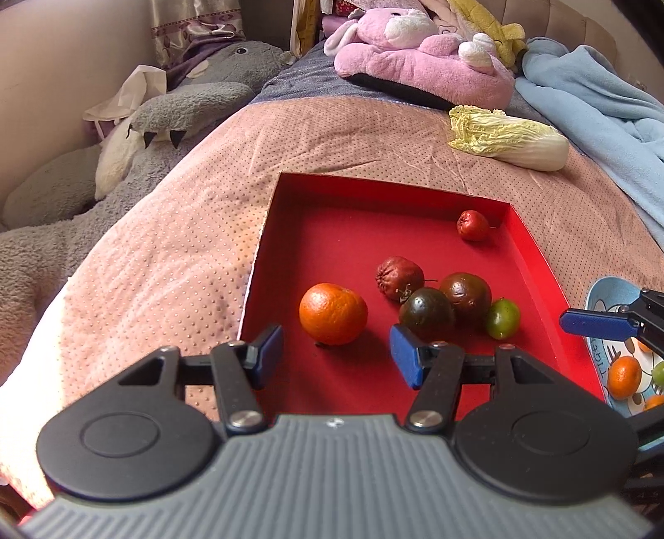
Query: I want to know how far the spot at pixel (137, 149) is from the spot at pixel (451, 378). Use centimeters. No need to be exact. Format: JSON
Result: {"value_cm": 81}
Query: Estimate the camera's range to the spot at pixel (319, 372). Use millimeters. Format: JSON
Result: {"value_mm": 176}
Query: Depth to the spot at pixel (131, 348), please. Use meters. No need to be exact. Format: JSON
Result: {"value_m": 0.17}
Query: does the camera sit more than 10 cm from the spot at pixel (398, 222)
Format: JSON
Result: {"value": true}
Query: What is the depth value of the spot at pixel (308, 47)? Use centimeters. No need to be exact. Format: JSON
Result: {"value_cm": 108}
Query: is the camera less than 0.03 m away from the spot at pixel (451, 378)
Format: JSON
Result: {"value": false}
